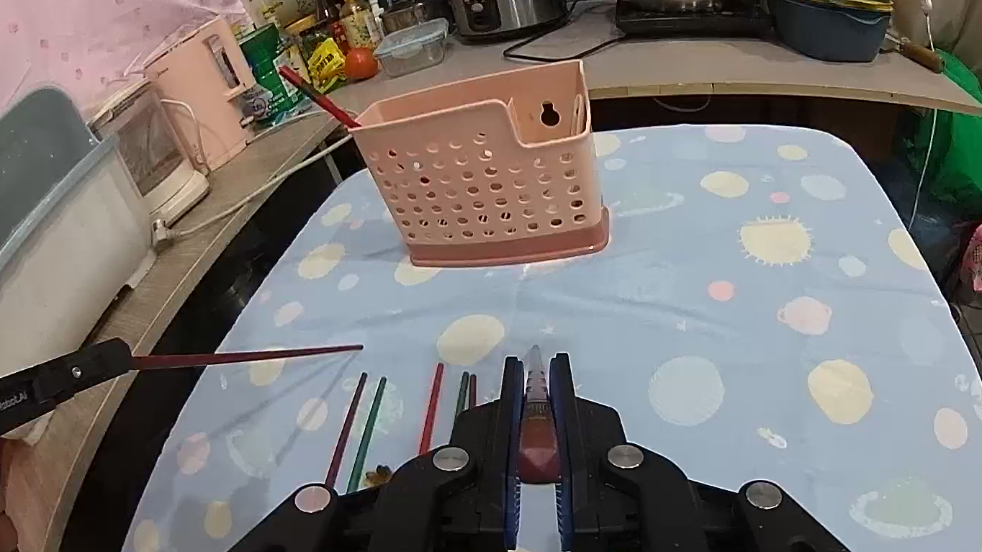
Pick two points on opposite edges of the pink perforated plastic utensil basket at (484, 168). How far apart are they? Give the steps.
Real size ≈ 16.0 cm
Edge pixels: (464, 80), (495, 264)
Apparent size = √((495 - 464)² + (264 - 80)²) = 187 px
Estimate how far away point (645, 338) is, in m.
0.292
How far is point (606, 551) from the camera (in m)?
0.062
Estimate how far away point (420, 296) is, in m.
0.376
